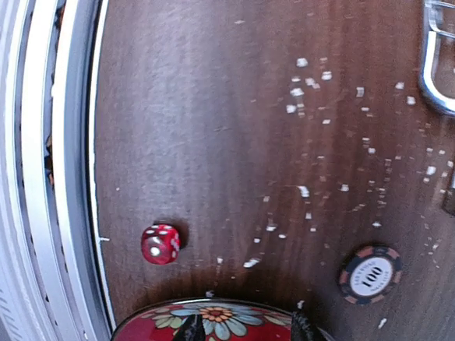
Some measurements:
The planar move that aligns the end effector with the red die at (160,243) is 0.041 meters to the left and 0.013 meters up.
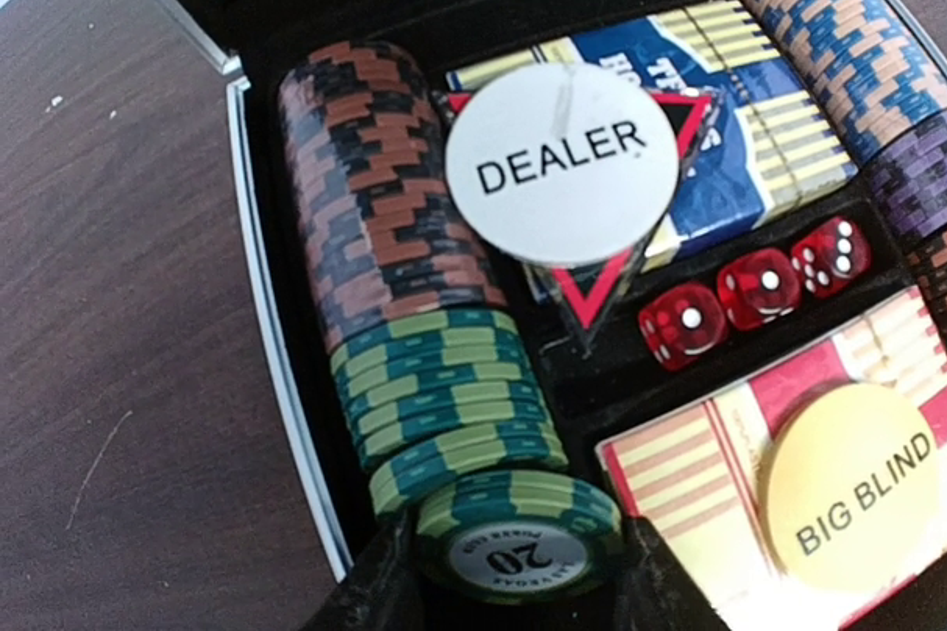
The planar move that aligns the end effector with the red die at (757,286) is 0.055 meters to the right and 0.037 meters up.
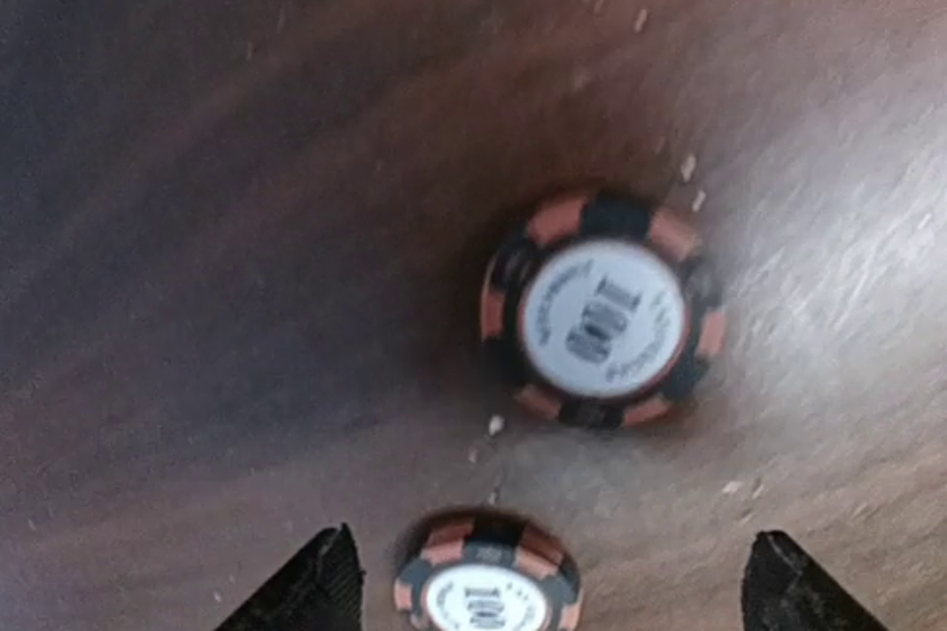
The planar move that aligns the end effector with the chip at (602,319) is 0.008 meters to the right and 0.030 meters up.
